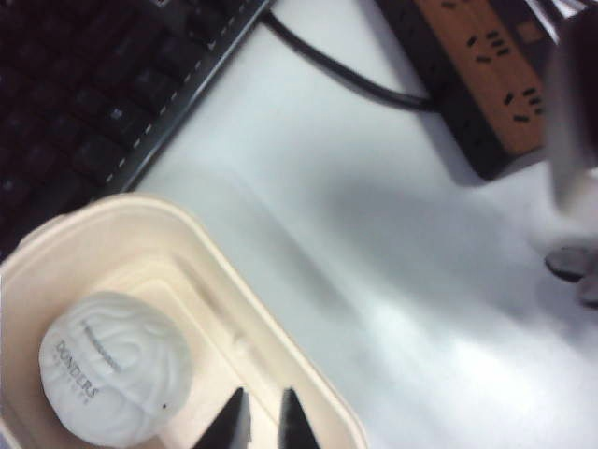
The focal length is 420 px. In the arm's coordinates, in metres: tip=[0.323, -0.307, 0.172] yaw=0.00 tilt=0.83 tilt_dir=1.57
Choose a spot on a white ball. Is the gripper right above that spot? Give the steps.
White ball: pixel (114, 378)
Going straight down, the gripper lands at: (285, 379)
Gap right in the picture: about -0.069 m
Gap up in the picture: about 0.001 m
Picture right, in the arm's axes = (cos(yaw), sin(yaw)) = (cos(0.00), sin(0.00)) = (1.000, 0.000)
Picture up, in the arm's axes = (-sin(yaw), cos(yaw)) = (0.000, 1.000)
Move = gap right * picture right + gap up * picture up = -0.069 * (1.000, 0.000) + 0.001 * (0.000, 1.000) = (-0.069, 0.001) m
New position = tip + move = (0.323, -0.307) + (-0.069, 0.001) = (0.254, -0.306) m
Distance to move = sqrt((-0.069)^2 + 0.001^2) = 0.069 m
Lined up (within 0.02 m)? 0.069 >= 0.02, so no
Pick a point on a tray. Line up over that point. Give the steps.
Tray: pixel (308, 394)
Going straight down, the gripper lands at: (285, 379)
Gap right in the picture: about 0.011 m
Gap up in the picture: about -0.005 m
Picture right, in the arm's axes = (cos(yaw), sin(yaw)) = (cos(0.00), sin(0.00)) = (1.000, 0.000)
Picture up, in the arm's axes = (-sin(yaw), cos(yaw)) = (0.000, 1.000)
Move = gap right * picture right + gap up * picture up = 0.011 * (1.000, 0.000) + (-0.005) * (0.000, 1.000) = (0.011, -0.005) m
New position = tip + move = (0.323, -0.307) + (0.011, -0.005) = (0.334, -0.312) m
Distance to move = sqrt(0.011^2 + (-0.005)^2) = 0.012 m
Already lined up (within 0.02 m)? 0.012 < 0.02, so yes
